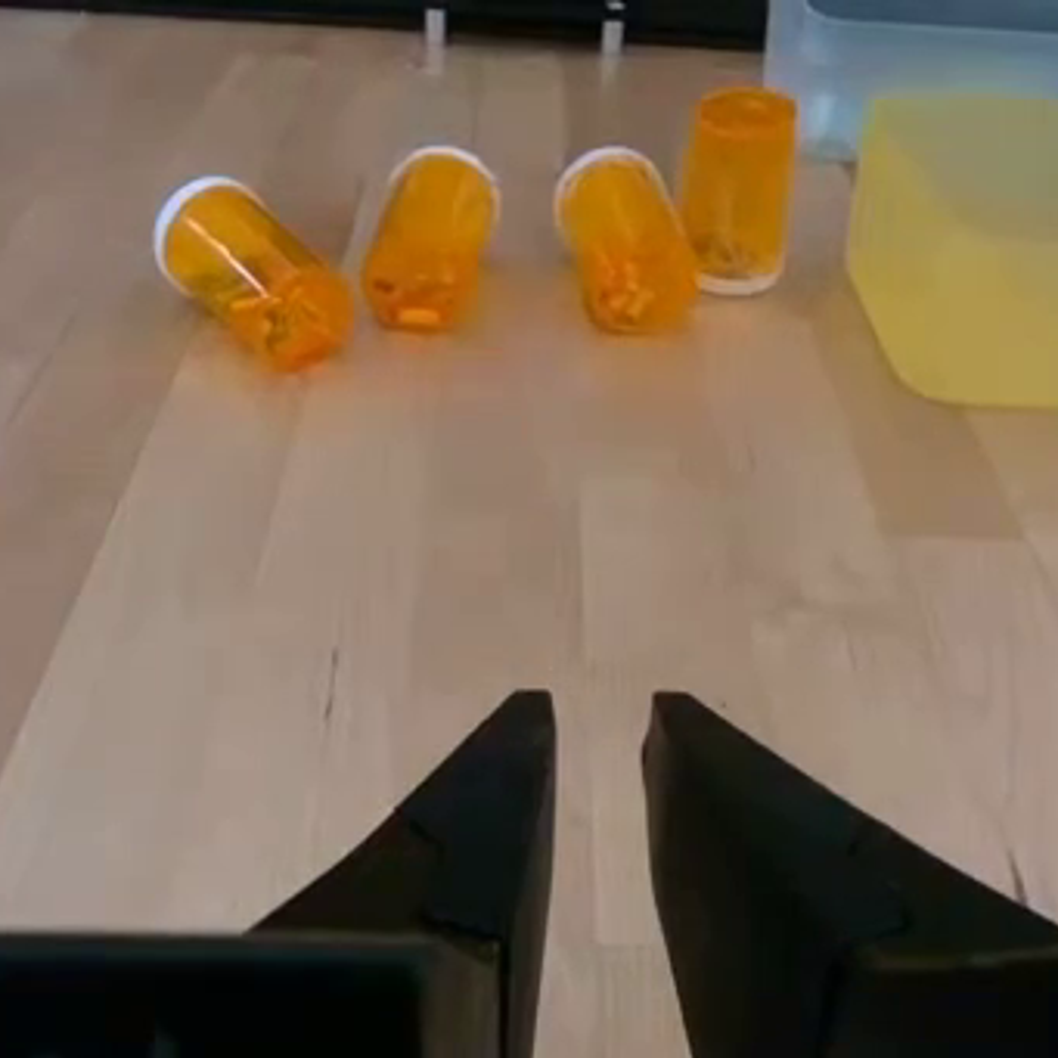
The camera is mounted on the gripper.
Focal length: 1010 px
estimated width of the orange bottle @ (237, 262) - 3.8 cm
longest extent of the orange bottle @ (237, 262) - 7.8 cm
